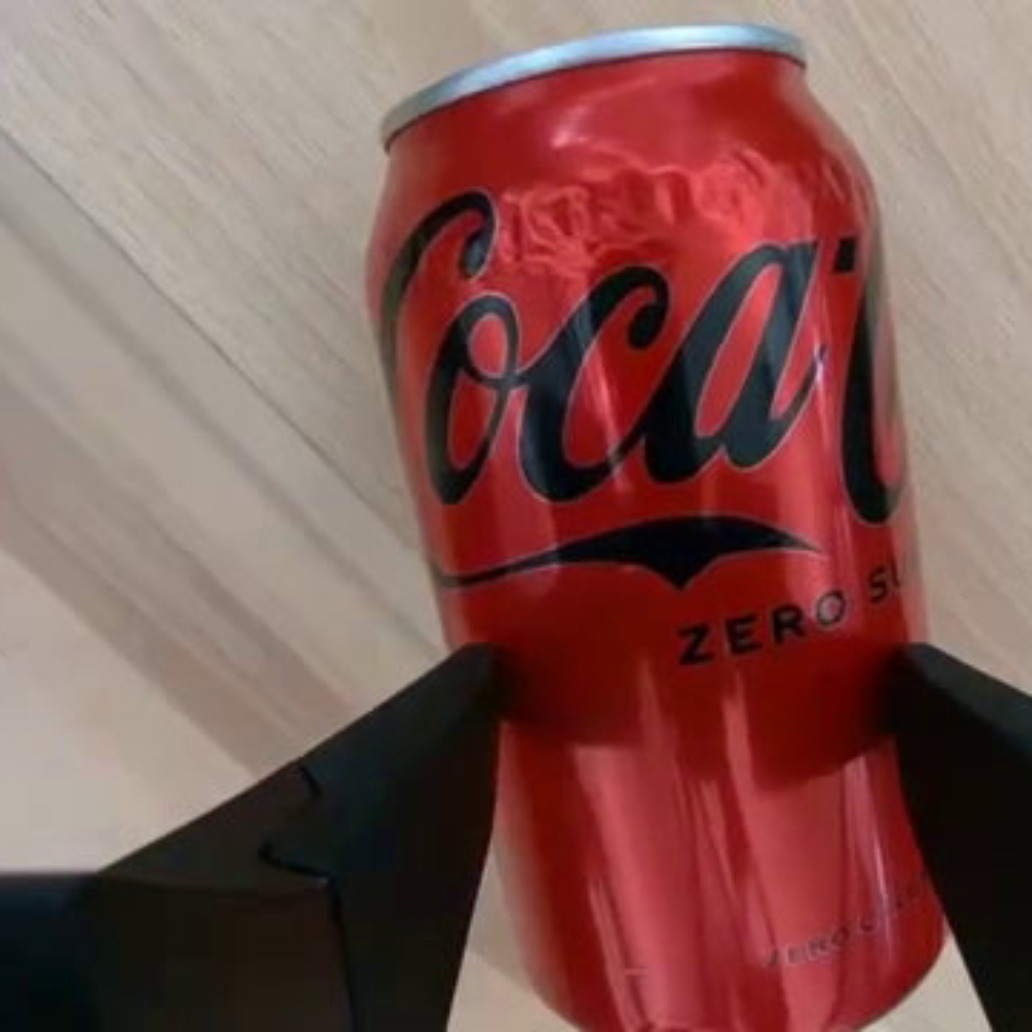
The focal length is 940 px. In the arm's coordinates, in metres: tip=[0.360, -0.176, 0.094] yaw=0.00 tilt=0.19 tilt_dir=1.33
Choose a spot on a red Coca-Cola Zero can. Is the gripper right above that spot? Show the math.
Red Coca-Cola Zero can: pixel (655, 546)
Where the gripper would land: (708, 678)
Error right in the image ≈ -0.007 m
Error up in the image ≈ 0.017 m
Image right, in the arm's axes = (cos(yaw), sin(yaw)) = (cos(0.00), sin(0.00)) = (1.000, 0.000)
Image up, in the arm's axes = (-sin(yaw), cos(yaw)) = (0.000, 1.000)
Move = error right × image right + error up × image up = -0.007 × (1.000, 0.000) + 0.017 × (0.000, 1.000) = (-0.007, 0.017) m
Goal = tip + move = (0.360, -0.176) + (-0.007, 0.017) = (0.353, -0.159) m
Length of the move = √((-0.007)² + 0.017²) = 0.018 m
Lined up (within 0.02 m)? 0.018 < 0.02, so yes
